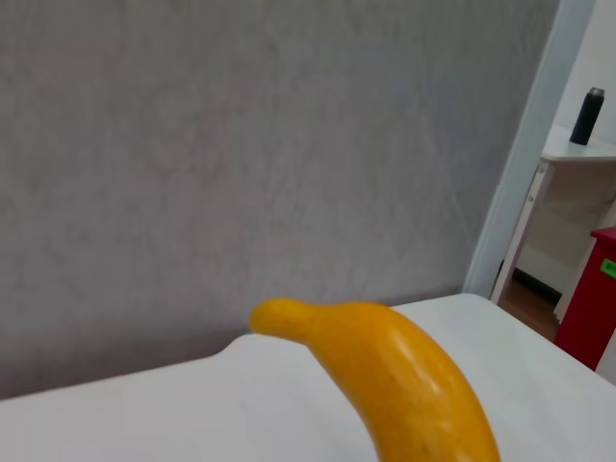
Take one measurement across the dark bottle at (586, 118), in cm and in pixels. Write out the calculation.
Physical size ≈ 20.3 cm
Edge pixels: (578, 143), (598, 88)
Apparent size = √((598 - 578)² + (143 - 88)²) = 59 px
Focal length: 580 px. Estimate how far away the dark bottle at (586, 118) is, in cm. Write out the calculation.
Depth = focal length × physical size / apparent size = 580 × 20.3 / 59 = 199.6 cm
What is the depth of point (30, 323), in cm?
52.9
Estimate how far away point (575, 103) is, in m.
2.359
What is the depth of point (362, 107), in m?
0.616
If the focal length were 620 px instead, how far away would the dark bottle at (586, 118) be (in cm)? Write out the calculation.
Depth = focal length × physical size / apparent size = 620 × 20.3 / 59 = 213.3 cm
